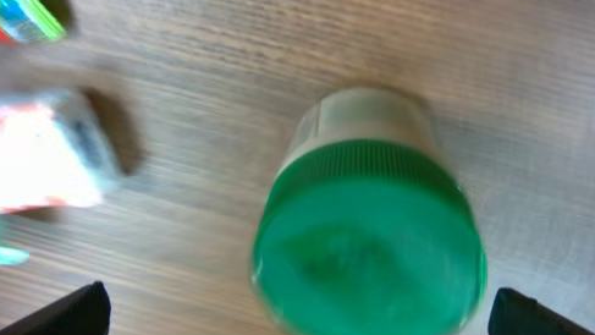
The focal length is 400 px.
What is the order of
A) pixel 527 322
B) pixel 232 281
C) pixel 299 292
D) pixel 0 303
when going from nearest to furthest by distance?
pixel 527 322, pixel 299 292, pixel 232 281, pixel 0 303

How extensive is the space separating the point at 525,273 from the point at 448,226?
141 millimetres

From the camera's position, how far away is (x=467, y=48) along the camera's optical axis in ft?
0.521

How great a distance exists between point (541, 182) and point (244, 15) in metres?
0.153

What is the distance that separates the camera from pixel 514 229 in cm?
19.3

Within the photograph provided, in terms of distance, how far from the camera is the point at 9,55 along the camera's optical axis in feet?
0.625

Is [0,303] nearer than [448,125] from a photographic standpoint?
No

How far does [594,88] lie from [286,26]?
129 mm

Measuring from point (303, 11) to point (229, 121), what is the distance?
0.061m

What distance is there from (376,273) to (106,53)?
0.519 feet

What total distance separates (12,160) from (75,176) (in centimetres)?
2.9

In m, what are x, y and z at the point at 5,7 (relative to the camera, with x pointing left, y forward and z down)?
(0.125, 0.168, -0.069)

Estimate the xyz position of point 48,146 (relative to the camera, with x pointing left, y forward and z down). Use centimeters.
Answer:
(11.1, 17.6, -1.0)

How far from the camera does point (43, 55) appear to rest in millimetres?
188

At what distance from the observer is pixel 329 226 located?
9.7cm

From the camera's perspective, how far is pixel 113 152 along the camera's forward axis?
0.679 ft

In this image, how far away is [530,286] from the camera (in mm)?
207

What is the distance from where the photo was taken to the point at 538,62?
158mm

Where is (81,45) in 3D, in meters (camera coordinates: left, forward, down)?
(0.101, 0.183, -0.057)

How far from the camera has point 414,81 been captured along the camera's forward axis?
0.168 metres

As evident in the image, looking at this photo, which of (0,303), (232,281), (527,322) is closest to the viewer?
(527,322)

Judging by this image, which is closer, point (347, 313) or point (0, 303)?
point (347, 313)

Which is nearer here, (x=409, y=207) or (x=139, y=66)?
(x=409, y=207)
